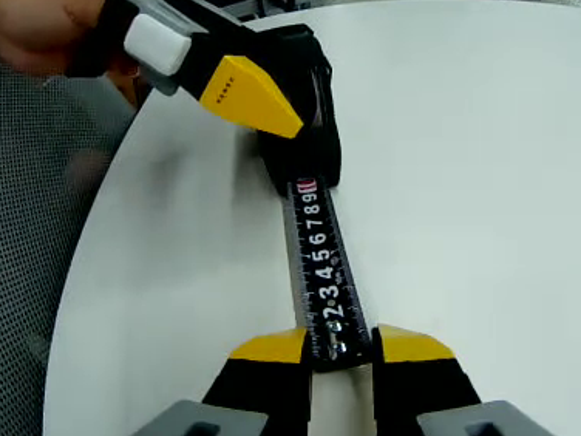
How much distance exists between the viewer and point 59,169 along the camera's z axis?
0.23 metres

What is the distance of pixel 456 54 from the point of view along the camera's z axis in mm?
294

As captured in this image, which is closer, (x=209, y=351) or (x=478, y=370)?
(x=478, y=370)

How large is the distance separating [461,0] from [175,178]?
0.60 m

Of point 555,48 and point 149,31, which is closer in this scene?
point 149,31

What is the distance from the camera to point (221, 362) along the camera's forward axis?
0.451 ft

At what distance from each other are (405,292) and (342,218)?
0.182 feet

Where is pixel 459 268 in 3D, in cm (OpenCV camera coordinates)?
(8.1, 2.7, 14.4)

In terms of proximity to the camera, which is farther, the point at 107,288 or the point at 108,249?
the point at 108,249

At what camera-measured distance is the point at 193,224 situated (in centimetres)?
19.6

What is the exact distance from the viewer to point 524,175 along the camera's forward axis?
0.17 metres

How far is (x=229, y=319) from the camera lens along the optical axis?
5.96 inches

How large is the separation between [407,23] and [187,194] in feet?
1.25

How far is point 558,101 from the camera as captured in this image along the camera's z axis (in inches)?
8.38

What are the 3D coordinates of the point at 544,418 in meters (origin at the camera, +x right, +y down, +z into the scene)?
(0.098, 0.089, 0.086)

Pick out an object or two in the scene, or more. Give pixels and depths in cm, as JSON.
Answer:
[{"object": "black tape measure case", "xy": [300, 112], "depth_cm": 16.1}]

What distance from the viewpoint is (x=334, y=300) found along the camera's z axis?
0.426 feet

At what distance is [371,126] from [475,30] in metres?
0.29
